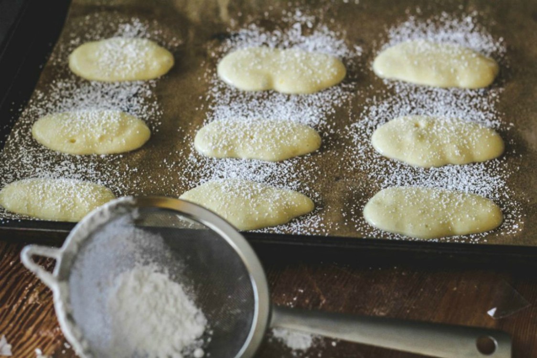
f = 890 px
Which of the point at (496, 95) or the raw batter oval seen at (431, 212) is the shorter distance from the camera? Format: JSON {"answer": "raw batter oval seen at (431, 212)"}
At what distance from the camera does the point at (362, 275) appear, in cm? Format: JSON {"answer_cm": 52.1}
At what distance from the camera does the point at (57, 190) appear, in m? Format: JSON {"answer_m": 0.561}
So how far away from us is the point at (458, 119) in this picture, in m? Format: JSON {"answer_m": 0.609}
